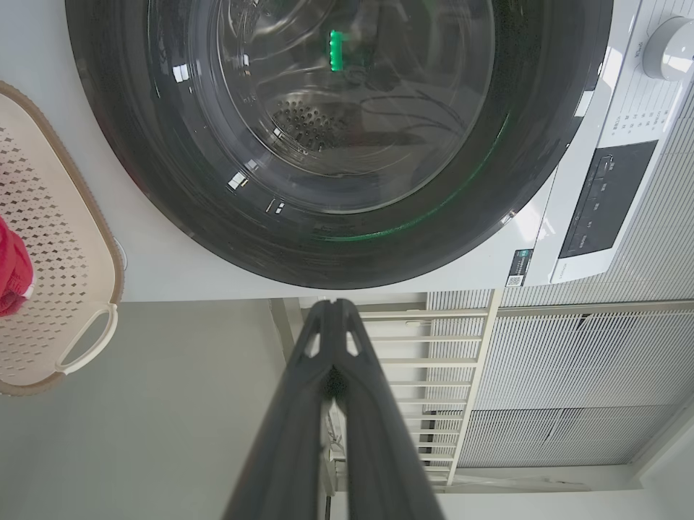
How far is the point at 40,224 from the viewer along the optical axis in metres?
0.442

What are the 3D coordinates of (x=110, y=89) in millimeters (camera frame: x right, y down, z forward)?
(-231, -167, 336)

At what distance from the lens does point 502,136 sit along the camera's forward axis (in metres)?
0.369

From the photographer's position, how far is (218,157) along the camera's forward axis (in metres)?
0.405

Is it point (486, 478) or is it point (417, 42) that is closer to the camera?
point (417, 42)

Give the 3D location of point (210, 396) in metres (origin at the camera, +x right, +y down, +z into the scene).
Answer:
(-0.406, 0.410, 1.009)

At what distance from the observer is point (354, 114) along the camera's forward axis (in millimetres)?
418

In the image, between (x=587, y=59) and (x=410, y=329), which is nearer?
(x=587, y=59)

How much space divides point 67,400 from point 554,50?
0.780 meters

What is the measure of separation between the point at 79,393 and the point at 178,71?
1.752 ft

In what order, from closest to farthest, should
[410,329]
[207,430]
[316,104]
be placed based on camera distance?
[316,104], [207,430], [410,329]

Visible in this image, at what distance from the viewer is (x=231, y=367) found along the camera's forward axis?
1.183 metres

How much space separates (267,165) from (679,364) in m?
2.835

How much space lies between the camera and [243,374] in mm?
1287

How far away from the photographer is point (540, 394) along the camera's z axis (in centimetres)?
236.0

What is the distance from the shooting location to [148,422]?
2.367 feet

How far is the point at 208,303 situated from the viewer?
104.5cm

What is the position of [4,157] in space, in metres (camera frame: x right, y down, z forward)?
(-0.399, -0.122, 0.386)

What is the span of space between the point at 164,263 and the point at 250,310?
3.011ft

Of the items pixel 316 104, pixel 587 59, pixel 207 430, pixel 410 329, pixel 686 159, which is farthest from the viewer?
pixel 410 329

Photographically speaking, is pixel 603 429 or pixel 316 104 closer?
pixel 316 104

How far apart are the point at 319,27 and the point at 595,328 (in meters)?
2.255

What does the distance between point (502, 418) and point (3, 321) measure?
2.870 meters
